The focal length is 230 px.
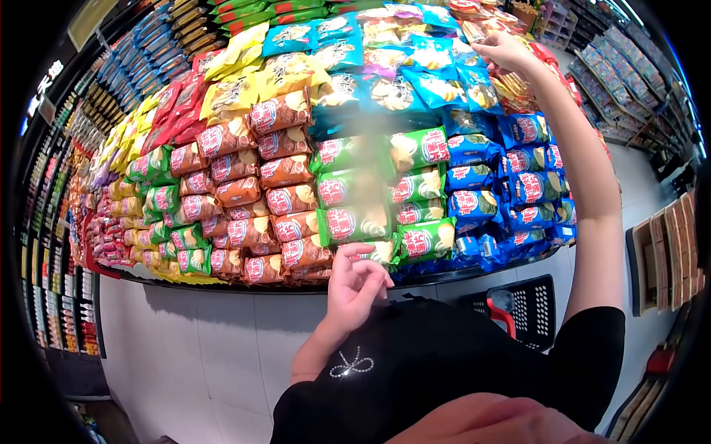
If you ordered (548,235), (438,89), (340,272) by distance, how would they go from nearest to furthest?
1. (340,272)
2. (438,89)
3. (548,235)

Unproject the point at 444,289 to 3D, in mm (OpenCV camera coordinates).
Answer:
(505, 461, 1319)

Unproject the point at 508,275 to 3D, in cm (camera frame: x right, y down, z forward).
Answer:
(101.3, 41.8, 132.7)

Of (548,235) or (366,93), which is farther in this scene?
(548,235)

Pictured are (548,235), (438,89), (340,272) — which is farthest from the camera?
(548,235)

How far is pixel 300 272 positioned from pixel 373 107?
29.9 cm

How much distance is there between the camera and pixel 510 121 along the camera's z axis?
11.59 inches

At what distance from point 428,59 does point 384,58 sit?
8.2 centimetres

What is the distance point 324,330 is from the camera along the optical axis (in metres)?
0.267

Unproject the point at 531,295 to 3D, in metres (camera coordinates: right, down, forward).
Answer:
(0.910, 0.431, 0.938)

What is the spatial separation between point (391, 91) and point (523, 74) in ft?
0.646

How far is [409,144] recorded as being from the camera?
293 mm

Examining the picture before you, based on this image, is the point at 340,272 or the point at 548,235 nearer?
the point at 340,272

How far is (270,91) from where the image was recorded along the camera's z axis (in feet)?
0.908

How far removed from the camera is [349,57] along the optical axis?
30.9 cm

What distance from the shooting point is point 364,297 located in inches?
9.37

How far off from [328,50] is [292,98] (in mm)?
140

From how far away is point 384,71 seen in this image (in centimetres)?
29.4

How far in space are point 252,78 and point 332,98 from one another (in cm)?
15.3

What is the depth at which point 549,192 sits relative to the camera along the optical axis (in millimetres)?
280

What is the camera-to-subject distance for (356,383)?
34.5 centimetres

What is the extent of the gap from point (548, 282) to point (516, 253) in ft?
2.184
